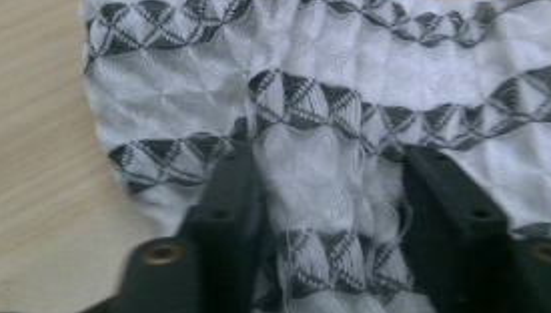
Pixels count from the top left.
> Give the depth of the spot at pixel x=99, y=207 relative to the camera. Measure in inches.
4.4 in
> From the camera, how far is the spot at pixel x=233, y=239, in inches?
2.8 in
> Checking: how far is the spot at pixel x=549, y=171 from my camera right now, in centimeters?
9.3 cm
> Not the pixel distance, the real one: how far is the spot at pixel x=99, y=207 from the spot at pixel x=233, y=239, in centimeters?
5.7 cm
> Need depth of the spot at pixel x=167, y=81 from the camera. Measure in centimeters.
9.9 cm
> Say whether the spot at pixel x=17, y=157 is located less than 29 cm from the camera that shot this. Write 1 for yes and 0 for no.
1
